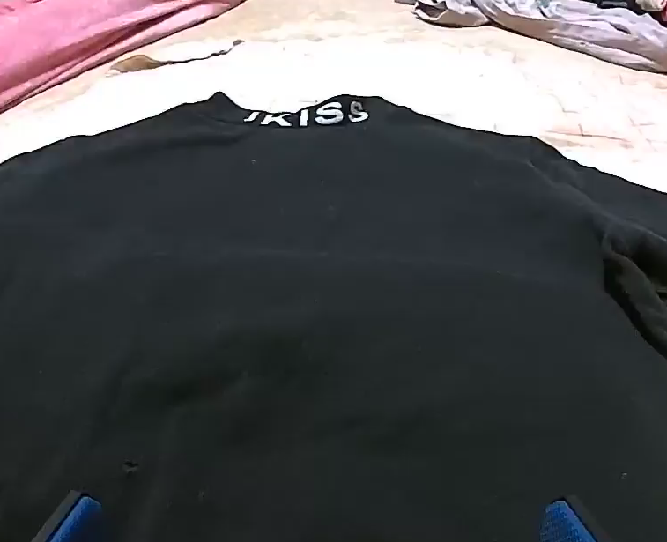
Prompt: I need to know: is the surface at (159,315) nearer the camera than the surface at (504,488) is? Answer yes or no.
Response: No

Prompt: How much distance separates the camera from the surface at (87,34) (millimetres)?
Response: 750 mm

Prompt: Of the surface at (274,539) and the surface at (137,97), which sits deeper in the scene?
Response: The surface at (137,97)

Prompt: Ranking the surface at (189,49) and the surface at (258,246) by distance from the camera, which comes out farther?
Response: The surface at (189,49)

Prompt: Determine the distance from the surface at (87,34) to the surface at (504,488). Answer in millimetres.
Response: 872 mm

Prompt: Please estimate how far the surface at (258,246) lies from the surface at (189,49). Answer in millimetres.
Response: 545 mm

